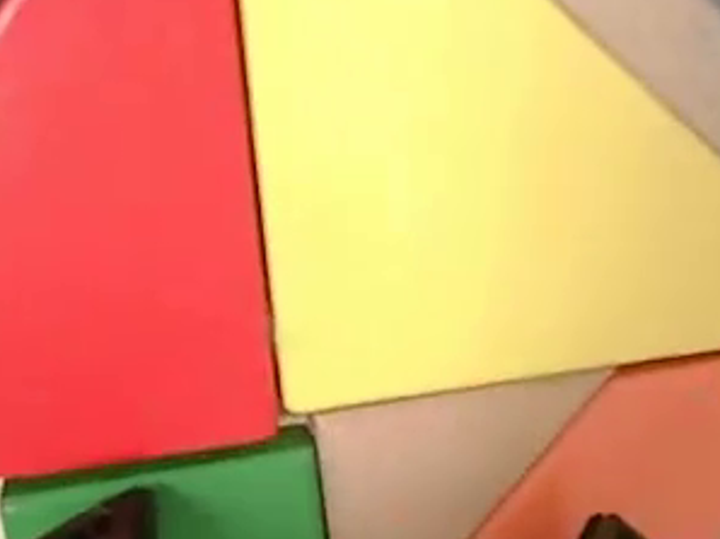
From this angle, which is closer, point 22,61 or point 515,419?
point 22,61

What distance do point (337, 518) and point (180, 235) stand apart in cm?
3.9

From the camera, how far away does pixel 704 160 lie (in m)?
0.12

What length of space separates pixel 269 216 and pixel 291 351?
0.01 metres

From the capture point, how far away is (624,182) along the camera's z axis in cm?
11.8

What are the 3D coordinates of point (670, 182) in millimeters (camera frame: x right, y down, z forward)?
(32, -9, 119)

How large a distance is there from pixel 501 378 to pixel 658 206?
24mm

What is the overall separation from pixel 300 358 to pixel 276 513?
0.02 m

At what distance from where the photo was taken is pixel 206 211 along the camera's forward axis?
0.360 ft

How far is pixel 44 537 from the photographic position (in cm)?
10.6

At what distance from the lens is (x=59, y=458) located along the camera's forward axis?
113mm

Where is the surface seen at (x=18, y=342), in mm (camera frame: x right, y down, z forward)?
(-35, 7, 109)

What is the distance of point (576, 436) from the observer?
12.5 cm

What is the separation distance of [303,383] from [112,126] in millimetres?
34

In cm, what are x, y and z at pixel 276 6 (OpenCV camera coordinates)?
(-0.8, -2.5, 10.8)

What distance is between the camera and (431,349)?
11.9 centimetres

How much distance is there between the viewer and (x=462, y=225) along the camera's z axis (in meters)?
0.12

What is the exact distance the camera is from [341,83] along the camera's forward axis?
11.0cm
